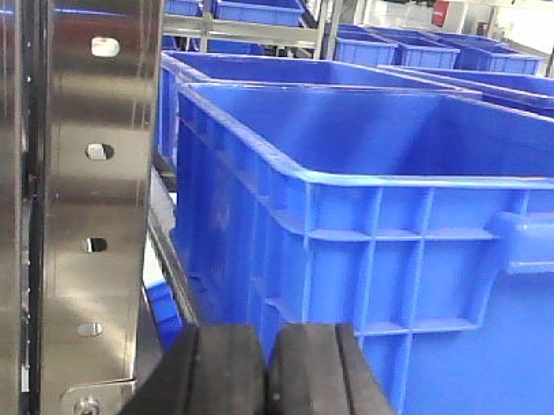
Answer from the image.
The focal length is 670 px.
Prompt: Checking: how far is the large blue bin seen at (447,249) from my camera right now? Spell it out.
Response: Thirty-four centimetres

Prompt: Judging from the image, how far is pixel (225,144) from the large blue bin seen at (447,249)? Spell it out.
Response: Fifteen centimetres

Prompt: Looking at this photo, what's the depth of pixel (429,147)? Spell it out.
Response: Seventy-seven centimetres

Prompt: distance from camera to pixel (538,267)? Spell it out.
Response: Thirty-four centimetres

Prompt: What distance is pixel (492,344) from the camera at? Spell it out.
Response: Thirty-eight centimetres

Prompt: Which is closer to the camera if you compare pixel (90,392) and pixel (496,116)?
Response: Pixel (90,392)

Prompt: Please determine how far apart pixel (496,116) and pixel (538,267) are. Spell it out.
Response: Thirty-six centimetres

